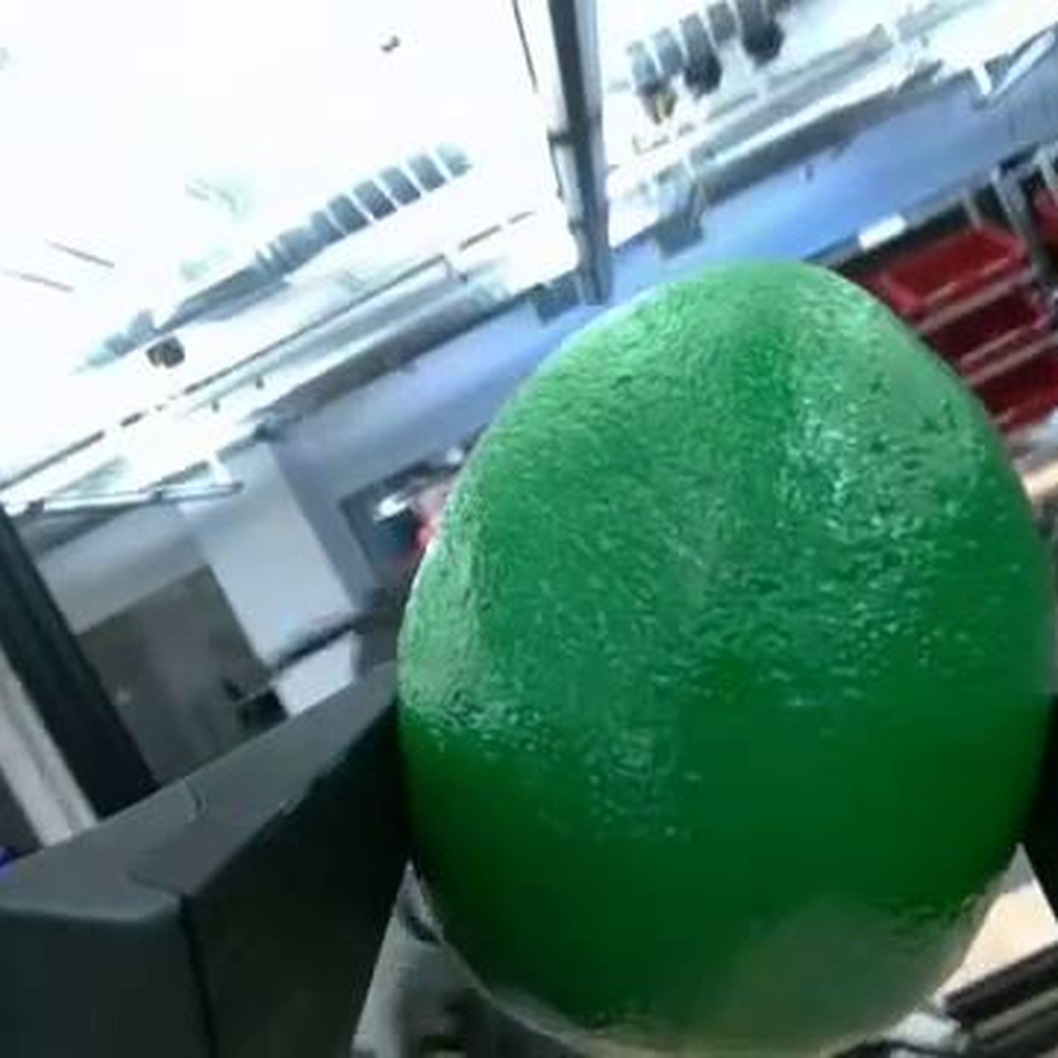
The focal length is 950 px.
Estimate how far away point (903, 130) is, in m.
4.75
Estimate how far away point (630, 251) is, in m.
4.89
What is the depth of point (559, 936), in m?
0.08
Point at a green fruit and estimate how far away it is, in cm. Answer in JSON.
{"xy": [730, 633], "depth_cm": 7.8}
